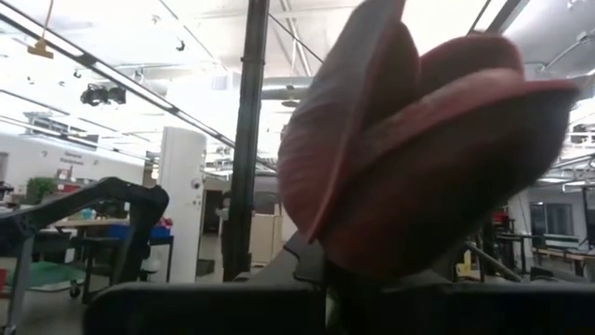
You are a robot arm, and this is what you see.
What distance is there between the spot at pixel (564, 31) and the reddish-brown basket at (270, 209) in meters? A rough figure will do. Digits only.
not in the image
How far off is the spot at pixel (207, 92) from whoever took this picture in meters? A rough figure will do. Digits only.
3.9
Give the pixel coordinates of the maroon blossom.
(419, 148)
